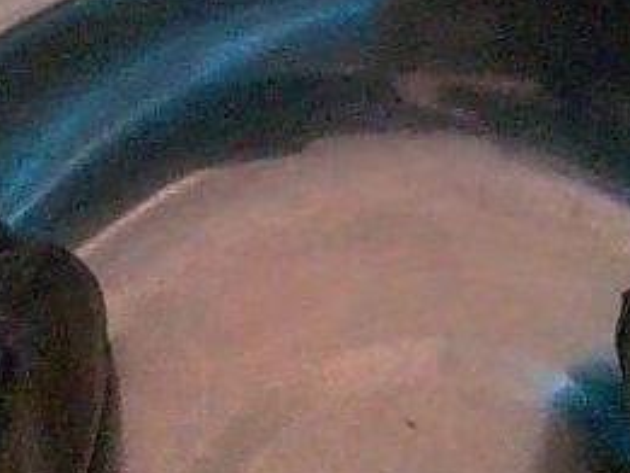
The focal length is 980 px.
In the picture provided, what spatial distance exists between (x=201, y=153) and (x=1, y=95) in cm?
3.3

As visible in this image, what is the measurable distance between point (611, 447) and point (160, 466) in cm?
5.0

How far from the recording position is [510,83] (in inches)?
4.54

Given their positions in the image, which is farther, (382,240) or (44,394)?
(382,240)

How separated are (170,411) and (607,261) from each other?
56 millimetres

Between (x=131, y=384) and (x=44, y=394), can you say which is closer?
(x=44, y=394)

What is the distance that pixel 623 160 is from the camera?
4.72 inches

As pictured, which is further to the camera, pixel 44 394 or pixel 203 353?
pixel 203 353

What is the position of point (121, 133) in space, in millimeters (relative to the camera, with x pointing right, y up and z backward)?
(-21, 11, -105)

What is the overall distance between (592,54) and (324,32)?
0.099 feet

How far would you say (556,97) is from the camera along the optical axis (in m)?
0.12

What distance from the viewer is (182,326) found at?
11.0 centimetres

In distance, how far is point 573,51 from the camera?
0.11m

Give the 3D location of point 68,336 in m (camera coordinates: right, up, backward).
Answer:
(-0.022, -0.009, -0.088)

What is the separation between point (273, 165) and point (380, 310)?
0.02 metres

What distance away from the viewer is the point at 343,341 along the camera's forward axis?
11.3 cm

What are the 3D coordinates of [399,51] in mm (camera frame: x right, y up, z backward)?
(10, 22, -115)

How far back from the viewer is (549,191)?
12.3cm

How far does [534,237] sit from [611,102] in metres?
0.02

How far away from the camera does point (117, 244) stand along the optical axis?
0.11 m

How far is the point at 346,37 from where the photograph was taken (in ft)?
0.37
